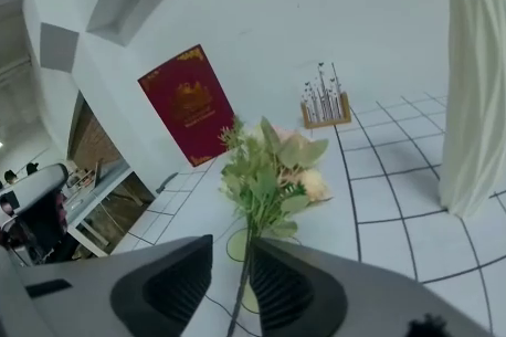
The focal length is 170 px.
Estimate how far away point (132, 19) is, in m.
0.574
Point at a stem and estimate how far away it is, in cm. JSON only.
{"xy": [244, 274], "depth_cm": 15.6}
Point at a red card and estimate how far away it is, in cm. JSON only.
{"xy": [185, 92], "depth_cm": 37.8}
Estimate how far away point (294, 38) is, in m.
0.413
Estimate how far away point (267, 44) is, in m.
0.457
